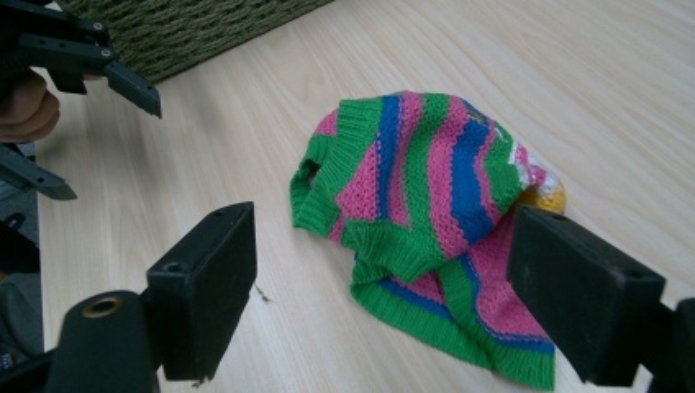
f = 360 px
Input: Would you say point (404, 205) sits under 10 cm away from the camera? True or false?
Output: false
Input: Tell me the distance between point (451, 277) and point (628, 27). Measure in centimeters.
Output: Roughly 25.0 cm.
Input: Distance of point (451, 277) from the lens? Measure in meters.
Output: Estimated at 0.201 m.
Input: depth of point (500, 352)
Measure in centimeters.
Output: 17.7 cm, roughly.
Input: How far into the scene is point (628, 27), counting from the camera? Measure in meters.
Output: Around 0.274 m.
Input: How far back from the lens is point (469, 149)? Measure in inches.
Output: I'd estimate 7.9 in.
